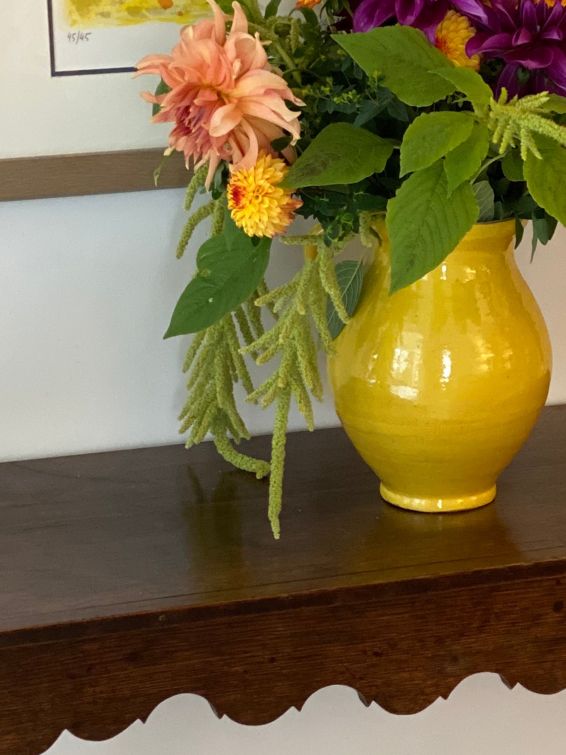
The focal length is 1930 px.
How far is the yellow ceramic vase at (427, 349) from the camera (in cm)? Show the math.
Opposite edges: (474, 224), (474, 507)
True size ≈ 26.1 cm
Size in pixels = 507 - 224 = 283 px
Distance = focal length · true size / size in pixels = 1930 · 26.1 / 283 = 178.0 cm
